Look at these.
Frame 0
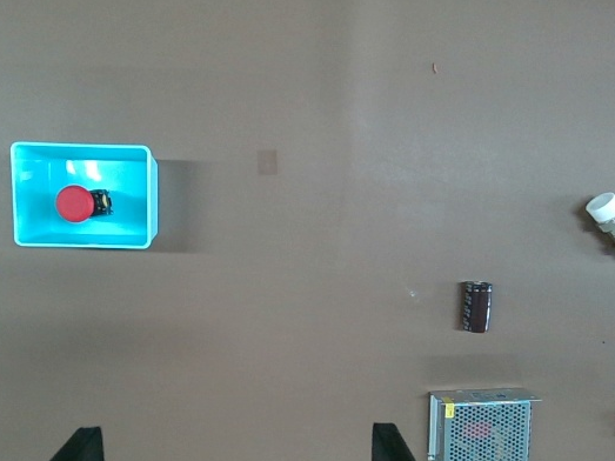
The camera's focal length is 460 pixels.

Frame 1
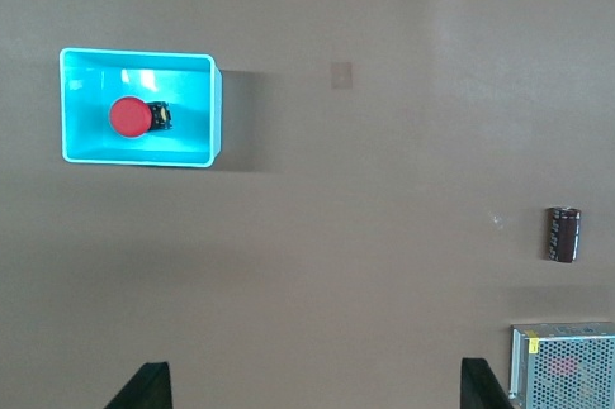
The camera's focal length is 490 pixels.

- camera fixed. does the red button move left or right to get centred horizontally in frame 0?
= right
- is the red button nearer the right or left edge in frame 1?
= left
